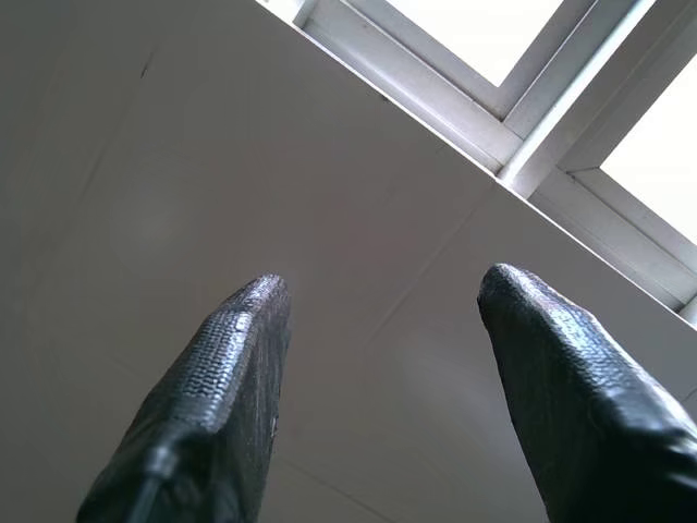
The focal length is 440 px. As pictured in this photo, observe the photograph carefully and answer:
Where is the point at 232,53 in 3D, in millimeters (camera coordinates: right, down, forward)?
(-63, -109, 235)

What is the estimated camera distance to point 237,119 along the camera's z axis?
0.803ft

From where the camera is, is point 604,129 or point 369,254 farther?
point 604,129

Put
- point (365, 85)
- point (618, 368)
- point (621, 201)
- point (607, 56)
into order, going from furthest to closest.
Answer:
point (621, 201) → point (607, 56) → point (365, 85) → point (618, 368)

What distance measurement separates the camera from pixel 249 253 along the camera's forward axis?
26.6cm

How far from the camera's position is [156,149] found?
25.1cm

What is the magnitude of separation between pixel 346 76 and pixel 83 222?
7.07 inches

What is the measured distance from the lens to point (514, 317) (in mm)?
83

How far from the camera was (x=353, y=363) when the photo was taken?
0.929 ft

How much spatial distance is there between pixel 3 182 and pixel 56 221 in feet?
0.117

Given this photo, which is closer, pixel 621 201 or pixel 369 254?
pixel 369 254

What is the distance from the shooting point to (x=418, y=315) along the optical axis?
274 millimetres

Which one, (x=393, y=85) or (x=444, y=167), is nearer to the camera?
(x=444, y=167)

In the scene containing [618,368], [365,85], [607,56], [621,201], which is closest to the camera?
[618,368]

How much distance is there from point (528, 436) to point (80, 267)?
0.280 meters

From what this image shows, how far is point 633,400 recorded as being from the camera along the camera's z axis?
5.7 cm

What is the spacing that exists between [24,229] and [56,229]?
2.0cm

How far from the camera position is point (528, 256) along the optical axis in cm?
26.4

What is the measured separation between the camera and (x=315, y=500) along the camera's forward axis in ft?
1.027

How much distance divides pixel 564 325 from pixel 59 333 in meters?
0.311

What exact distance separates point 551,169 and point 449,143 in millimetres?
133

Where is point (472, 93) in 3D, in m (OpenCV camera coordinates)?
(0.093, -0.124, 0.332)

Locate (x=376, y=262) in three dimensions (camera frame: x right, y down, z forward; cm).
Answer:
(1.7, 0.3, 26.6)
